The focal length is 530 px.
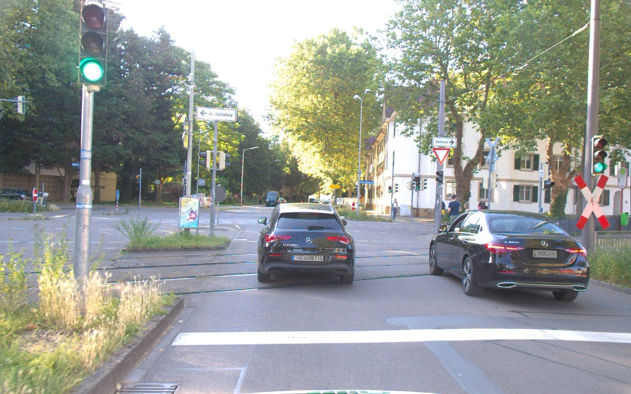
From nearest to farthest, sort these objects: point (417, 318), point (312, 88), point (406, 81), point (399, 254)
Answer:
point (417, 318)
point (399, 254)
point (406, 81)
point (312, 88)

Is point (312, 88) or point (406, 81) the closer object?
point (406, 81)

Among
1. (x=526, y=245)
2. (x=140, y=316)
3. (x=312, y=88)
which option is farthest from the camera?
(x=312, y=88)

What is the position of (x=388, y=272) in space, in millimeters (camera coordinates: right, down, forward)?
(1501, 1653, 11760)

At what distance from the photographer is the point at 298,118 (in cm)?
5792

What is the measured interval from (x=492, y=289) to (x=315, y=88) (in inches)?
1945

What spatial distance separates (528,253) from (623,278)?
412cm

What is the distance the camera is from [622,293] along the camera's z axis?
993 cm

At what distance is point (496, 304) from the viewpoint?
8039 millimetres

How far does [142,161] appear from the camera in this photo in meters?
50.5

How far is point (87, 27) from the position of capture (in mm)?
5649

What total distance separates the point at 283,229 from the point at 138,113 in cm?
4430

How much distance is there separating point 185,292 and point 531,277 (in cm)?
524

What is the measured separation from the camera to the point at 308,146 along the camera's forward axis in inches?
2456

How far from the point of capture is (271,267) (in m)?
8.75

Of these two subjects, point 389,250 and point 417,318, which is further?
point 389,250

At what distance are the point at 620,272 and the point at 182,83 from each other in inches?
2064

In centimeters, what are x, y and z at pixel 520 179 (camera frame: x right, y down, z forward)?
(1936, -133, 5137)

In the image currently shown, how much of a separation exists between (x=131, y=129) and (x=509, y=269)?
158 feet

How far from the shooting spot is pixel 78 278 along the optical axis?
574cm

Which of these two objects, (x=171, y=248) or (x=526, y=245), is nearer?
(x=526, y=245)

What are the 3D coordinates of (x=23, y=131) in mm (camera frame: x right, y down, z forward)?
(-26889, -5355, 47986)

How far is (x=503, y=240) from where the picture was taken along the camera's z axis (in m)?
8.07
